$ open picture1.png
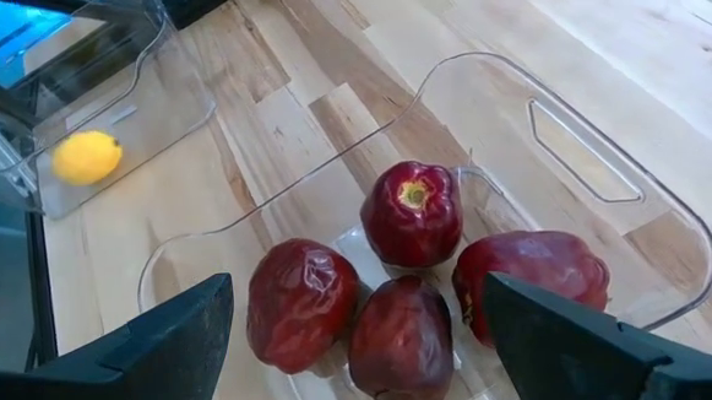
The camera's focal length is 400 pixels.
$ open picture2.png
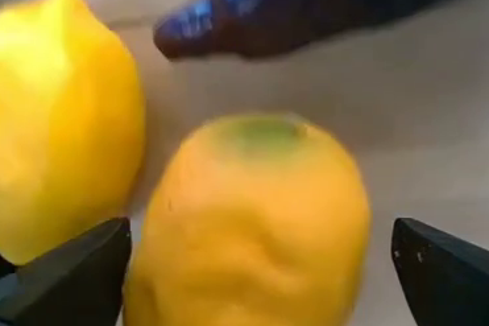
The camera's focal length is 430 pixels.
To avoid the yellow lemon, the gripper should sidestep right.
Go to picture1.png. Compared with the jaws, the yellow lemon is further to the left in the image.
